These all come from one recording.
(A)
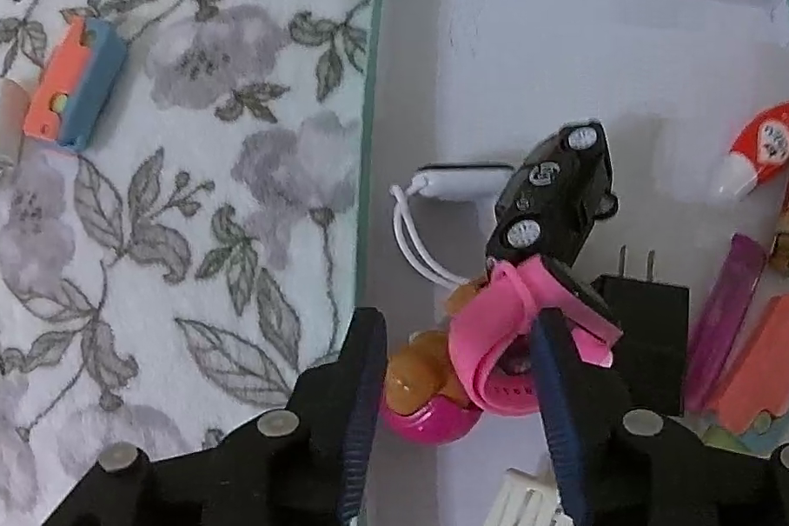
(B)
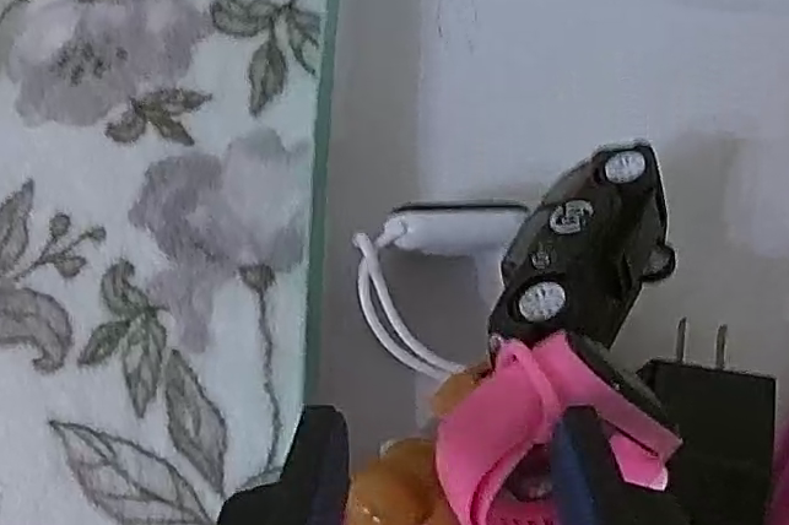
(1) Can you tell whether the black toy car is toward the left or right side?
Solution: right
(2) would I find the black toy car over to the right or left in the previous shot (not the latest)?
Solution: right
